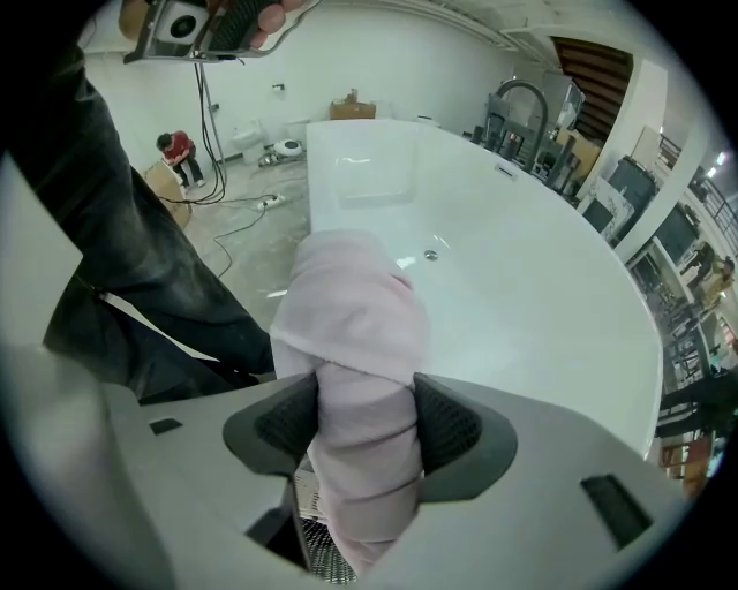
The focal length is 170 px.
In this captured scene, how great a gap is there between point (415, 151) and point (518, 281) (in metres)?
0.959

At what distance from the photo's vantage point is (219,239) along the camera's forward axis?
1050mm

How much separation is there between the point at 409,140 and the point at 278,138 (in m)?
2.543

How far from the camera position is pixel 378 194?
1027 millimetres

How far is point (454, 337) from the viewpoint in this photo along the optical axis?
59.5cm

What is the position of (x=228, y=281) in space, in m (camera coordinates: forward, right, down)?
(0.858, -0.822, -0.050)

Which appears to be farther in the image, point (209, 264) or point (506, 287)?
point (209, 264)

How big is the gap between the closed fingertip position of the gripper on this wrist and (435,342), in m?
0.555

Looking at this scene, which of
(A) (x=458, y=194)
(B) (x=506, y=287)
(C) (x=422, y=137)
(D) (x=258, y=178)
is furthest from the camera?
(D) (x=258, y=178)

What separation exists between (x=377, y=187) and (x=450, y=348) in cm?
98.6

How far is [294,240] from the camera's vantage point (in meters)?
1.019

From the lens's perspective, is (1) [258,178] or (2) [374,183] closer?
(2) [374,183]

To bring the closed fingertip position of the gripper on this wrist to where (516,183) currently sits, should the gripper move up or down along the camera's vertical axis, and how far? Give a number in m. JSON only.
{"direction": "up", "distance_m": 0.434}

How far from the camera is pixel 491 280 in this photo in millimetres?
641

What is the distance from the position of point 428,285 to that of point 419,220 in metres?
0.479

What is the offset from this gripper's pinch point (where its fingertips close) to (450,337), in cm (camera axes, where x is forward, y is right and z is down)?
(48.9, 30.5, 12.0)

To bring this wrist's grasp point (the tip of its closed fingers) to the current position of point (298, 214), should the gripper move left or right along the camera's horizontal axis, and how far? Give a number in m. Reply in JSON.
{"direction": "left", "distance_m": 0.510}

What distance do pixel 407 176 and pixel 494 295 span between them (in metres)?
0.877

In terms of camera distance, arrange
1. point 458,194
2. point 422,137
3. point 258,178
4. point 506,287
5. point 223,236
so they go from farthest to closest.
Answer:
point 258,178 > point 223,236 > point 422,137 > point 458,194 > point 506,287

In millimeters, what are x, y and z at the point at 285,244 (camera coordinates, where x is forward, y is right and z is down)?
(1002, -520, -282)

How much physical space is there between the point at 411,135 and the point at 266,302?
4.185 feet

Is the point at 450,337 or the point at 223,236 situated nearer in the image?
the point at 450,337

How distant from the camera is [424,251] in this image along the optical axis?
845 mm

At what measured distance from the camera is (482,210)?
622 millimetres

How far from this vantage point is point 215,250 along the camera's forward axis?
99.0 centimetres

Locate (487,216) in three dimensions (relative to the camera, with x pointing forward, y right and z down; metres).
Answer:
(0.608, 0.488, -0.308)

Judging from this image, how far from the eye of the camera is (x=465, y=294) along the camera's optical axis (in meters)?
0.702
